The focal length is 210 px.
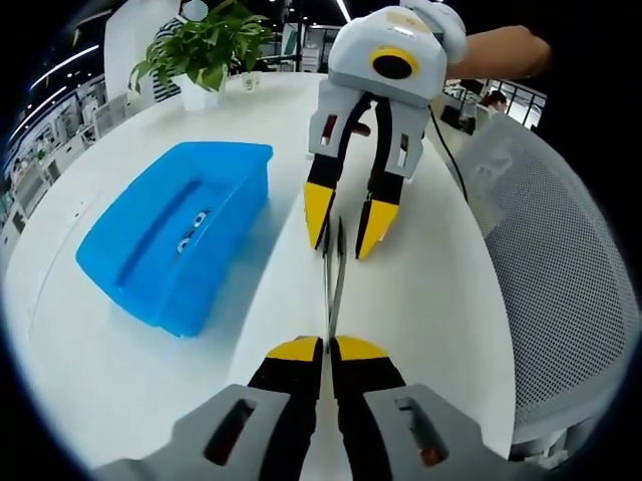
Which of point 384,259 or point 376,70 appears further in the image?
point 384,259

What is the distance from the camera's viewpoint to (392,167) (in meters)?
0.139

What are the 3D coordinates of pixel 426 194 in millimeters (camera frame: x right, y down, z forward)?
(129, -59, 245)

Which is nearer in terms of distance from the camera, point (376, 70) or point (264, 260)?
point (376, 70)

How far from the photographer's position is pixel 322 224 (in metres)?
0.152

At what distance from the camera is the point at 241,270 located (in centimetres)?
14.9

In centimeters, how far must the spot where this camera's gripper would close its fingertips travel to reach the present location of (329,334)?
1.1

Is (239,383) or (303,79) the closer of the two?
(239,383)

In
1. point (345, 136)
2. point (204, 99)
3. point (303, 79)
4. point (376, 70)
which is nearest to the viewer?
point (376, 70)

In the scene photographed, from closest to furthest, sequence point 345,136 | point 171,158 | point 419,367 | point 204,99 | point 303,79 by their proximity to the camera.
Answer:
1. point 419,367
2. point 345,136
3. point 171,158
4. point 204,99
5. point 303,79

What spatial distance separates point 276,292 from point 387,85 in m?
0.158

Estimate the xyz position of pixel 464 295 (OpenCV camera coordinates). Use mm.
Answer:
(123, 47, 154)

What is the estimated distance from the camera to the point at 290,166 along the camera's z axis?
0.248 metres

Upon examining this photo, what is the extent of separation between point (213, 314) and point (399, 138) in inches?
7.06

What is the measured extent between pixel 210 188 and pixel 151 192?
68 millimetres

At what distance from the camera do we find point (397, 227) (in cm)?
19.7

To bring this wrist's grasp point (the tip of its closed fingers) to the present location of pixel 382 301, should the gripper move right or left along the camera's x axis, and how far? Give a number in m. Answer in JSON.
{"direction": "right", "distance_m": 0.038}

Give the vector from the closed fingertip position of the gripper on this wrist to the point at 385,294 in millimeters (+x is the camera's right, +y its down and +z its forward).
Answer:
(41, -19, 34)

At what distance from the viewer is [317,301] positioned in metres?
0.141

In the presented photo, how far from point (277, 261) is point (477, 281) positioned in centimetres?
18.6

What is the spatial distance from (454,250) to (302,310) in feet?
0.525

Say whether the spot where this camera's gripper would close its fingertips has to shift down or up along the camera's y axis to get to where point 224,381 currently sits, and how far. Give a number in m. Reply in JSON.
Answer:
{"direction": "down", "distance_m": 0.026}

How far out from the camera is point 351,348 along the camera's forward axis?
9.1 cm

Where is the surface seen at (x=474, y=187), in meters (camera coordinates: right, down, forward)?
(0.243, -0.087, 0.274)

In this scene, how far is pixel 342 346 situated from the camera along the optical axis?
0.309 ft

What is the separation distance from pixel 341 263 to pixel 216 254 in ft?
0.303

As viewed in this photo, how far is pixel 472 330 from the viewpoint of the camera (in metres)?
0.132
